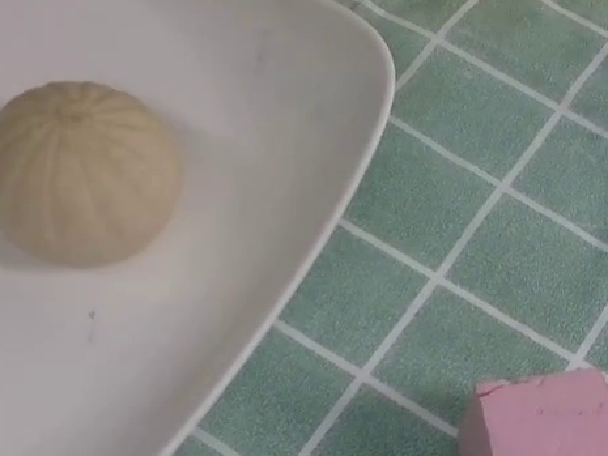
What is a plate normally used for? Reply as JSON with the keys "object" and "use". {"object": "plate", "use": "holding or serving food"}
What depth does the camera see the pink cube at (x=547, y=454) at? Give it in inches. about 10.4 inches
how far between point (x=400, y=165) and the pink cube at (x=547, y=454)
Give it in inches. about 4.3 inches
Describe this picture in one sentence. A round, ridged beige object sits on a white plate on a green cloth with a white grid pattern, with part of a pink block at the bottom right.
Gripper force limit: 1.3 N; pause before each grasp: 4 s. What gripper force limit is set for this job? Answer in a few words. 1.3 N
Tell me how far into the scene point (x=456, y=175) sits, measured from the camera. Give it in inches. about 13.5 inches
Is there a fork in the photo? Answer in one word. No
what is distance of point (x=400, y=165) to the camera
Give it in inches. about 13.5 inches
